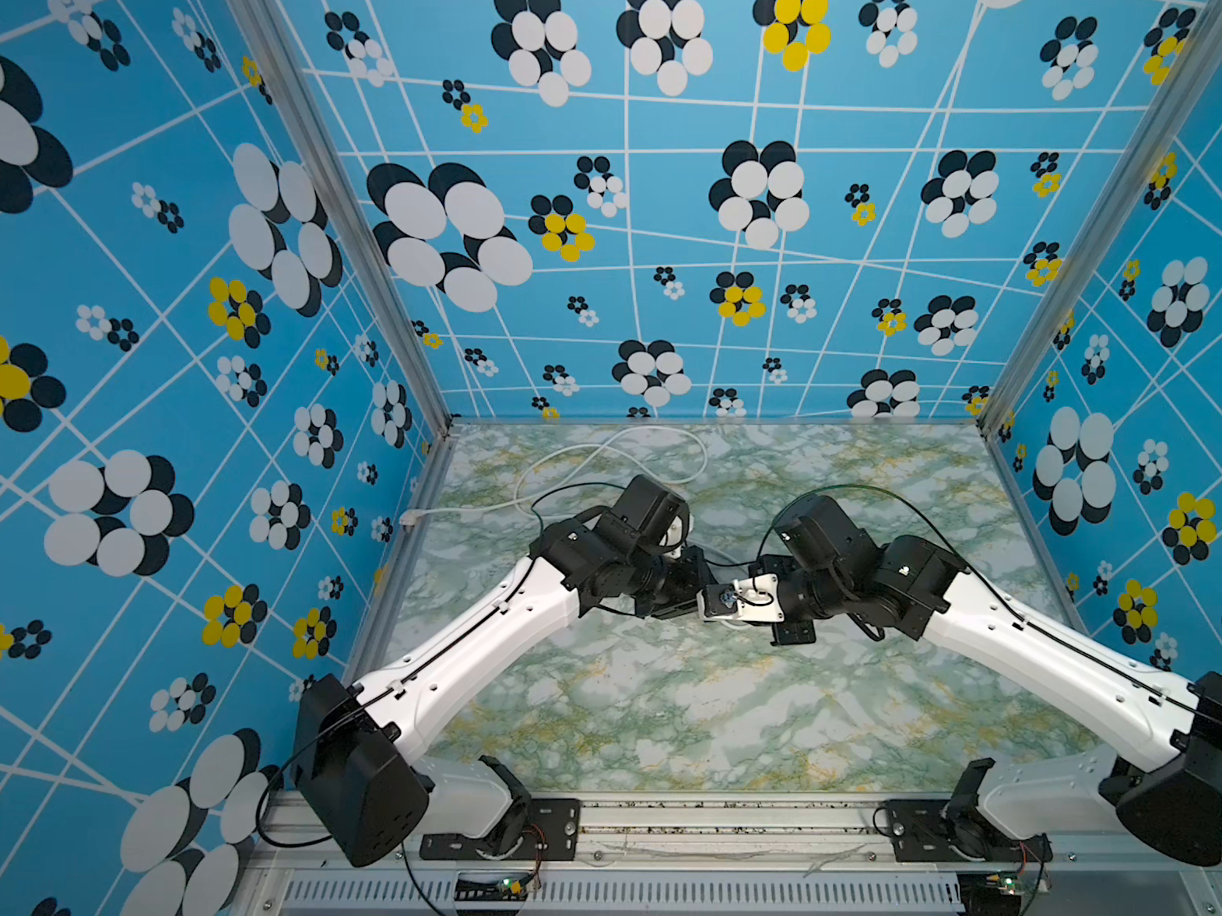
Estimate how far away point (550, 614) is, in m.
0.493
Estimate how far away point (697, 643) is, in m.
0.920
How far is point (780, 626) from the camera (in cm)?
62.8
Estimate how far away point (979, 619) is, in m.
0.472
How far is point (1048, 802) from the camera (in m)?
0.547
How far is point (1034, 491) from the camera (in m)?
1.121
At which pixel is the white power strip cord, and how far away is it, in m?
(408, 518), 1.079 m
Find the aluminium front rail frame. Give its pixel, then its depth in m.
(846, 860), 0.733 m
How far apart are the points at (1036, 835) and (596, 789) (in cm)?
52.6
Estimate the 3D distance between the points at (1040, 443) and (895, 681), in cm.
55.8
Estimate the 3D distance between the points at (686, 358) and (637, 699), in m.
0.652
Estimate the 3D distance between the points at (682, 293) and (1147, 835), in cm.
92.9
